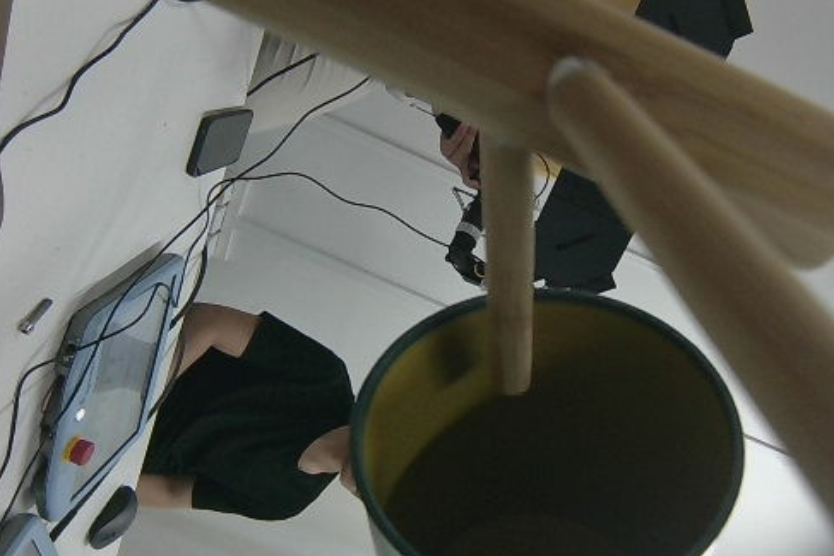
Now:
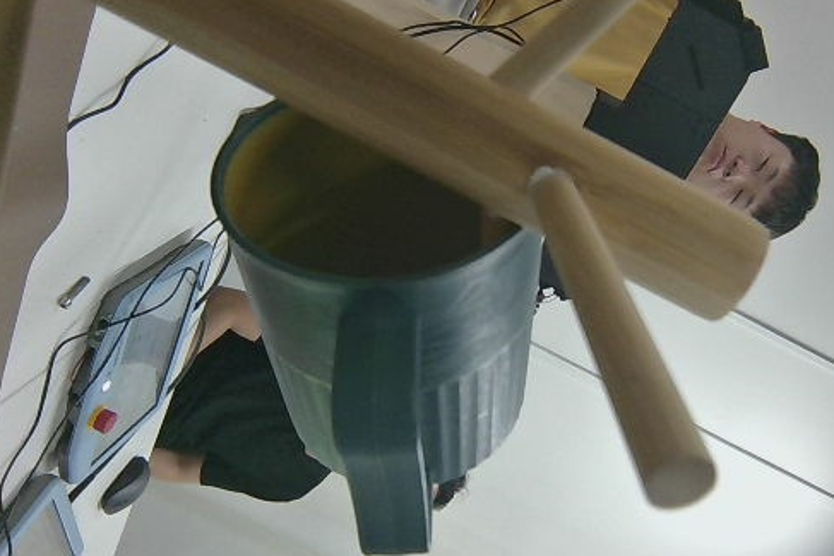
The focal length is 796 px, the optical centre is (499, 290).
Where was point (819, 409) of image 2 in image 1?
hidden
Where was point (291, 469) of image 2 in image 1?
[287, 484]
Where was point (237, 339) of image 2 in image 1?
[219, 356]
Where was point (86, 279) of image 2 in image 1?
[48, 301]
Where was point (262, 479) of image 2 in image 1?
[257, 498]
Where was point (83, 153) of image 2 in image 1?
[31, 163]
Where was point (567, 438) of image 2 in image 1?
hidden
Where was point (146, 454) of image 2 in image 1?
[132, 482]
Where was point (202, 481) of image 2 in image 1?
[194, 504]
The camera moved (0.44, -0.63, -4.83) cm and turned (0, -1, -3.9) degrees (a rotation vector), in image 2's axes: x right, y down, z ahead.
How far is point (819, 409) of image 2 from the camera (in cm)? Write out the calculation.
In image 1: hidden, so can't triangulate
Estimated depth ≈ 261.9 cm
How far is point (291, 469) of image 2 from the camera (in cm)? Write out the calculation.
In image 1: (287, 484)
Lens distortion: small
Without the rotation = (287, 484) rotated by (0, 1, 3.9) degrees = (289, 469)
Parallax in x = 289 - 291 = -2 px, too small to triangulate
Estimated depth ≈ 183.0 cm
